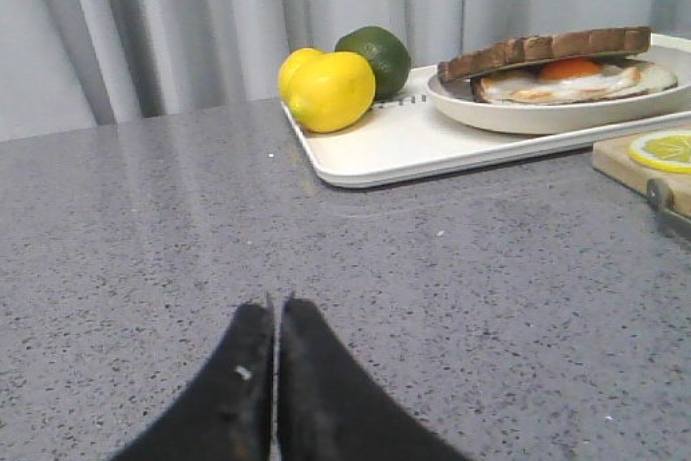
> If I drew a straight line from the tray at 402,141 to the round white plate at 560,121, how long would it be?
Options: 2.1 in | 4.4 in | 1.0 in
4.4 in
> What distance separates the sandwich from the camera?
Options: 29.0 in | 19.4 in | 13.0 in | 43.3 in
19.4 in
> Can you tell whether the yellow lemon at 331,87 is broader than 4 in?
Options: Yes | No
No
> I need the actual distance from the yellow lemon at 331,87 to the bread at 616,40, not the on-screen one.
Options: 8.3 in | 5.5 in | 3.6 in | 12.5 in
8.3 in
